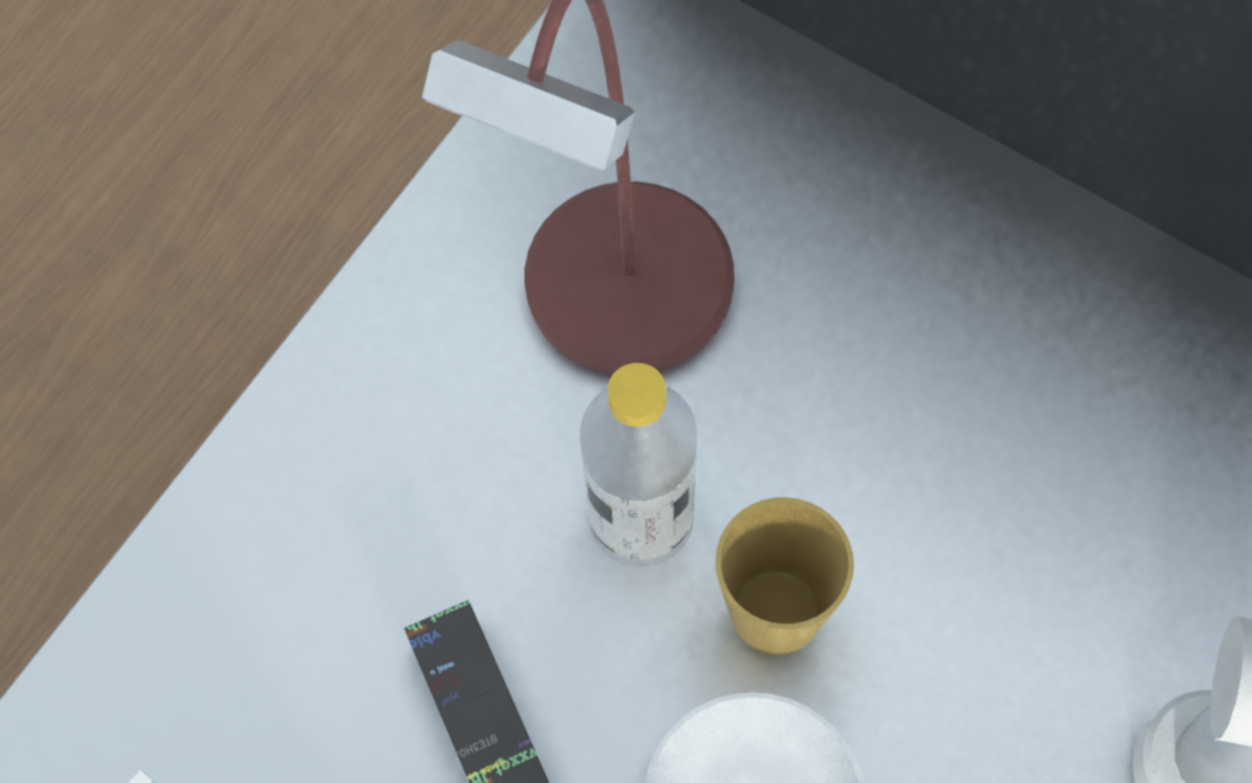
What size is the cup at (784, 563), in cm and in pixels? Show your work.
Real size: about 8.2 cm
Edge pixels: (763, 500), (810, 641)
Apparent size = sqrt((810 - 763)^2 + (641 - 500)^2) = 149 px
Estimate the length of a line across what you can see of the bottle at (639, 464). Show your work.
Real size: about 6.0 cm
Edge pixels: (583, 464), (695, 464)
Apparent size = 695 - 583 = 112 px
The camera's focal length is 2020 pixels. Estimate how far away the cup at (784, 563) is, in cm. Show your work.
Depth = focal length * real size / apparent size = 2020 * 8.2 / 149 = 111.2 cm
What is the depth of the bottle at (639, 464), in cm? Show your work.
Depth = focal length * real size / apparent size = 2020 * 6.0 / 112 = 108.2 cm
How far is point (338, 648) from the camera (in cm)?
118.2
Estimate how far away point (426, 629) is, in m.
1.142
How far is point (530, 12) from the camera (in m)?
2.115
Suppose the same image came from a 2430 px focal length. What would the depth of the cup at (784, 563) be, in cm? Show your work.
Depth = focal length * real size / apparent size = 2430 * 8.2 / 149 = 133.7 cm
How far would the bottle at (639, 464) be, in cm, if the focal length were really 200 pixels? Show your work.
Depth = focal length * real size / apparent size = 200 * 6.0 / 112 = 10.7 cm
